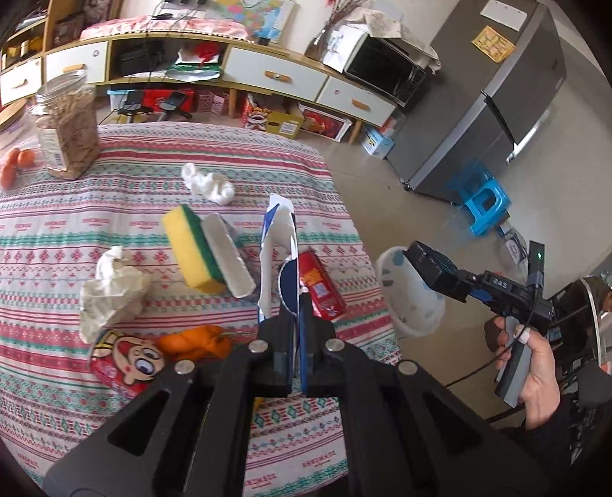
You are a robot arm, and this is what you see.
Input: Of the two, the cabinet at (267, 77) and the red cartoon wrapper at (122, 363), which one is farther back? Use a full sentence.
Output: In this photo, of the cabinet at (267, 77) and the red cartoon wrapper at (122, 363), the more distant one is the cabinet.
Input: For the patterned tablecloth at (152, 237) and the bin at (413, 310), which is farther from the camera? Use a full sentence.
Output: Of the patterned tablecloth at (152, 237) and the bin at (413, 310), the one with the larger depth is the bin.
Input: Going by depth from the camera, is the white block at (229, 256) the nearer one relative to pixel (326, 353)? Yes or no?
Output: No
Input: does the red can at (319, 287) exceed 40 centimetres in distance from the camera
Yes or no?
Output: No
